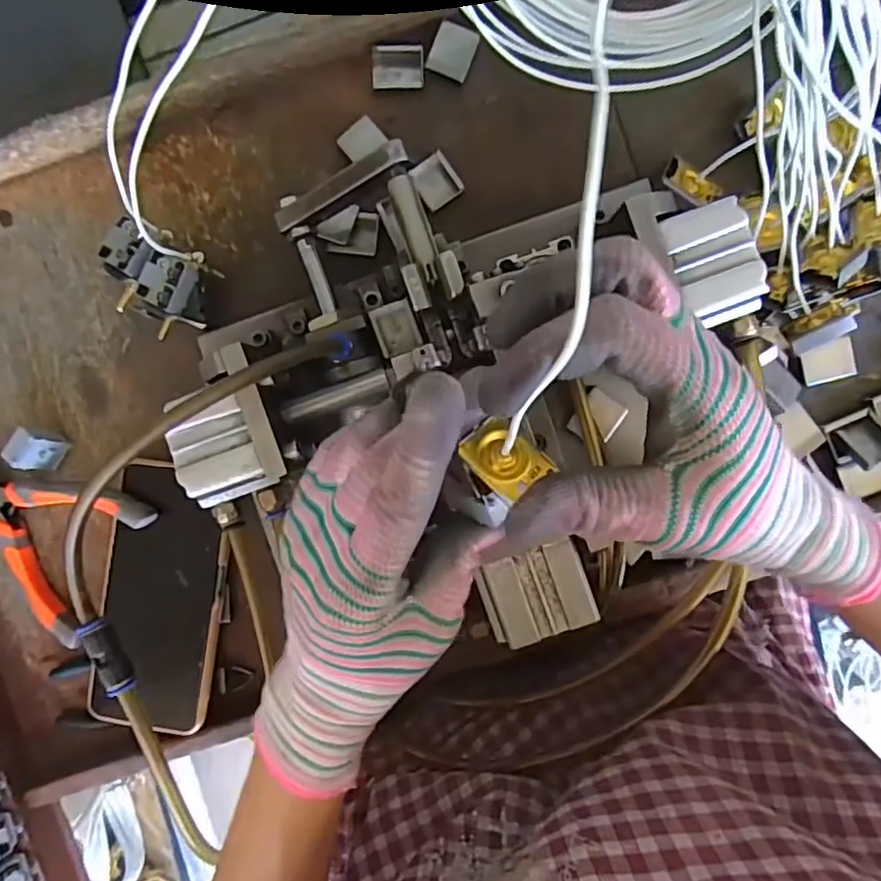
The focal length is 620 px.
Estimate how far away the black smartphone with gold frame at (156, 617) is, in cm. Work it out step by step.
Opposite edges: (166, 467), (126, 726)
Actual size ~ 16.4 cm
Size in pixels = sqrt((166 - 126)**2 + (726 - 467)**2) = 262 px
Distance from the camera = focal length * actual size / size in pixels = 620 * 16.4 / 262 = 38.8 cm
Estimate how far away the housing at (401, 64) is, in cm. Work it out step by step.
Opposite edges: (371, 66), (424, 66)
Actual size ~ 3.3 cm
Size in pixels = 424 - 371 = 53 px
Distance from the camera = focal length * actual size / size in pixels = 620 * 3.3 / 53 = 38.6 cm
